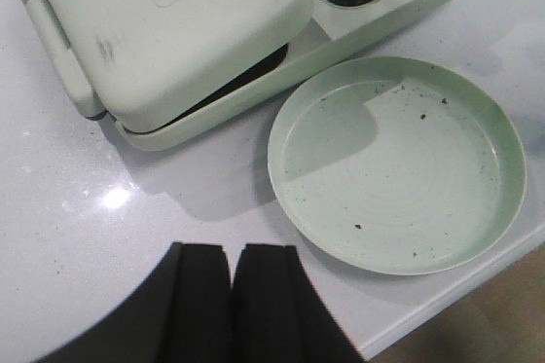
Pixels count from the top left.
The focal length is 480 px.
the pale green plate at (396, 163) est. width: 18 centimetres
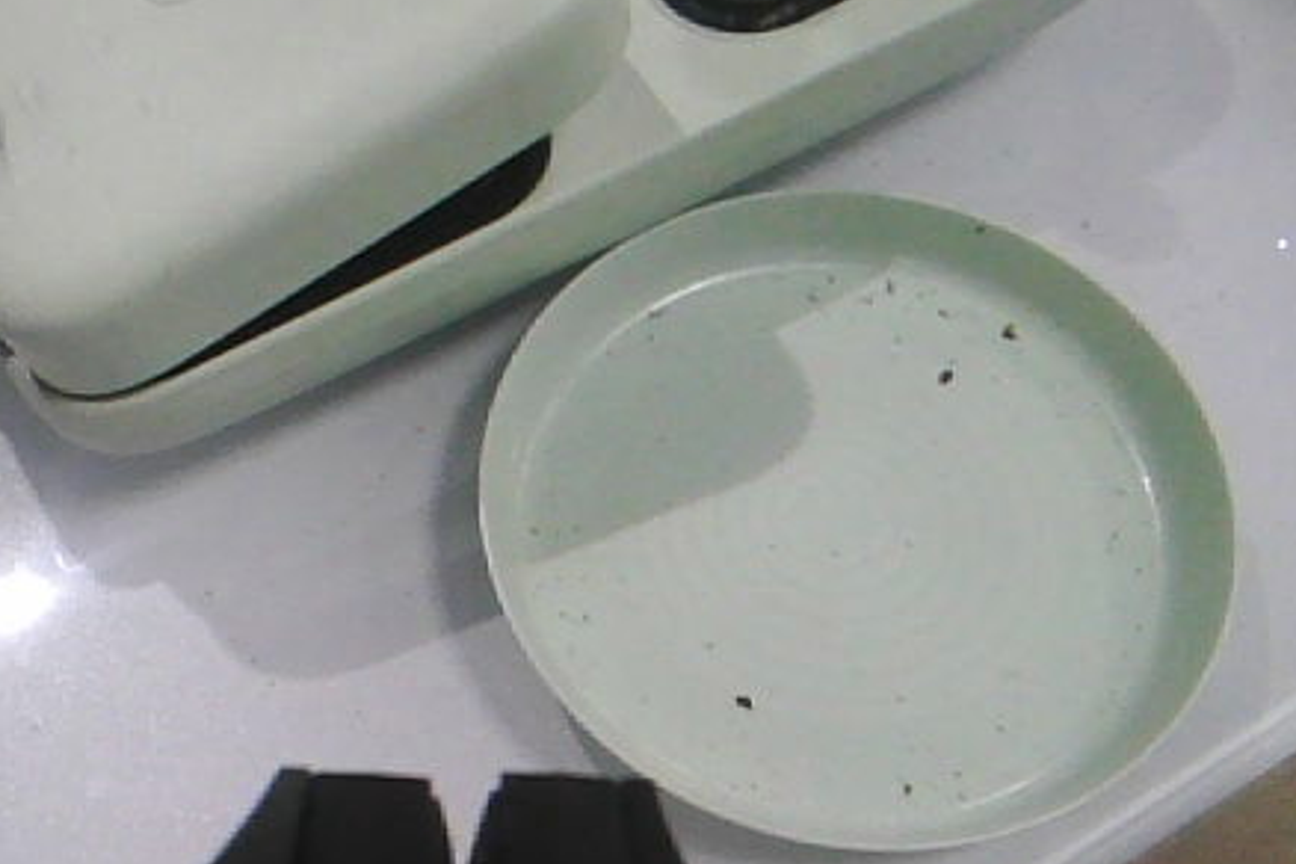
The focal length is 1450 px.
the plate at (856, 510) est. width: 18 centimetres
